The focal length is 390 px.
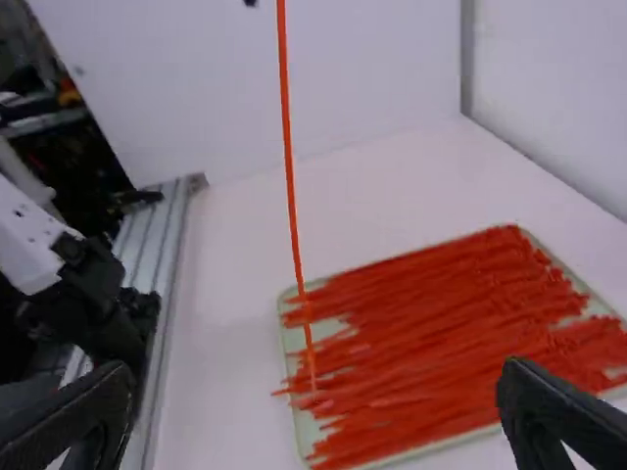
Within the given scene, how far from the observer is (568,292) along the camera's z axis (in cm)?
45.8

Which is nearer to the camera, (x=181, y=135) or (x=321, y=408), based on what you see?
(x=321, y=408)

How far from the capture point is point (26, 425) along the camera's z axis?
6.4cm

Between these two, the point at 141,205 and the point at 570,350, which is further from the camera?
the point at 141,205

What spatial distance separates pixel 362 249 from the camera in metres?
0.605

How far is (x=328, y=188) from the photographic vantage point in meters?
0.766

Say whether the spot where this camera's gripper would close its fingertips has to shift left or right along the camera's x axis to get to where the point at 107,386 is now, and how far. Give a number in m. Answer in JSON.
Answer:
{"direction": "left", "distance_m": 0.047}

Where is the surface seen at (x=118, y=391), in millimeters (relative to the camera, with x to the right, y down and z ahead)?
(-46, 35, 89)

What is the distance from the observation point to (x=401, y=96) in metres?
0.855

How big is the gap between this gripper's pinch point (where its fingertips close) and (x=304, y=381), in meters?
0.373

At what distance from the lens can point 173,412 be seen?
1.485 ft

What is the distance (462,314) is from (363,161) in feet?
1.487

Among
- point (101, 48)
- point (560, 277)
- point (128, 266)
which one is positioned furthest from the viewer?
point (101, 48)

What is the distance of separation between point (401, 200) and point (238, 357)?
38.6 centimetres

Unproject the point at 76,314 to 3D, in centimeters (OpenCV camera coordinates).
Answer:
(-24.4, 7.7, 39.0)

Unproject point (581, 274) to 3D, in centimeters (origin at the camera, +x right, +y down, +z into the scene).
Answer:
(33.7, 4.4, 48.1)

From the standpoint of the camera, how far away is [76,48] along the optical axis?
2.270 feet

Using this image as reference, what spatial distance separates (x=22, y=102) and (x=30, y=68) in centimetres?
19.1

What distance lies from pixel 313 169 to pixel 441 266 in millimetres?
406

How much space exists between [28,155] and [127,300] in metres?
1.498

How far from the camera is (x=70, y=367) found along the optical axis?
496mm

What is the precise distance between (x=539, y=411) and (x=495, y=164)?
719 millimetres

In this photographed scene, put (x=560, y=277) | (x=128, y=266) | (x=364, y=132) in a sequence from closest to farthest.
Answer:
(x=560, y=277)
(x=128, y=266)
(x=364, y=132)

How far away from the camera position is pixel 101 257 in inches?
16.51

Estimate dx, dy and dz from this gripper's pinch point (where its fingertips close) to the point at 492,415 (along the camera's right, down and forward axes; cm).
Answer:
(17.0, 13.4, 27.1)

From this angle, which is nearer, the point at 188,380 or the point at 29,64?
the point at 188,380

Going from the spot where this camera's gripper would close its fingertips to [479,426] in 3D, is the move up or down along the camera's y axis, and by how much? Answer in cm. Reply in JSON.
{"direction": "down", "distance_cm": 14.2}
